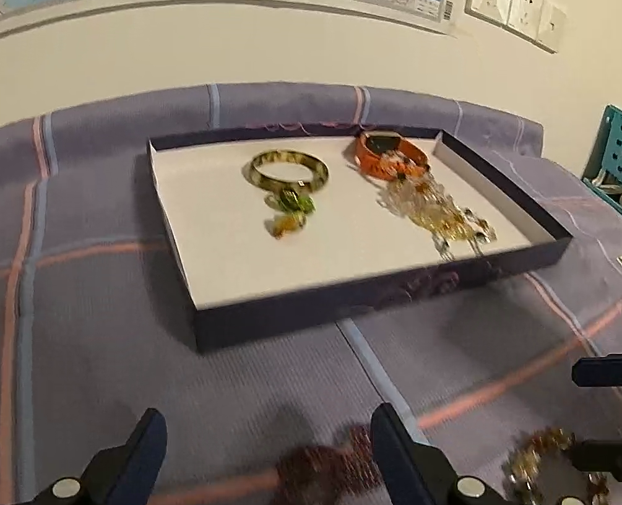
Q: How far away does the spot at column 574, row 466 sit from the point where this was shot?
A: 0.141 metres
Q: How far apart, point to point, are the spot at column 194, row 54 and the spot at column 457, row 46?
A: 0.348 metres
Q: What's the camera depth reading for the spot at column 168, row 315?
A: 0.176 metres
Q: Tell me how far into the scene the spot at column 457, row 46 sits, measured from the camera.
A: 0.447 metres
